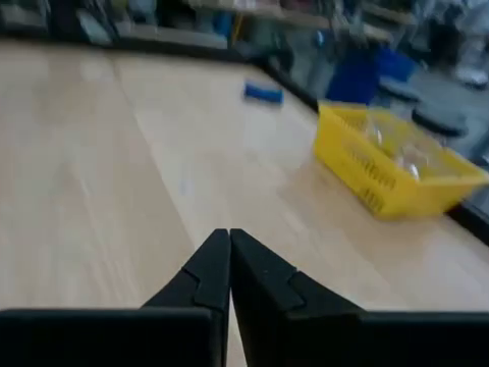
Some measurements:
end effector lateral offset to the yellow tray at (398,162): Right 187 mm
